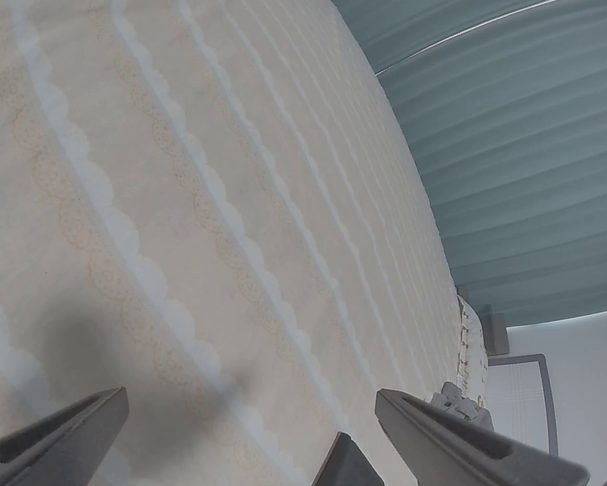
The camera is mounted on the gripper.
Along the viewing direction, how far away is the spot at (162, 79), in centimetres?
approximately 16.2 cm
is the spot at (323, 464) more distant from the lens than the spot at (376, 440)
(Y/N)
N
distance camera the spot at (388, 139)
(Unit: centimetres)
approximately 76.0 cm
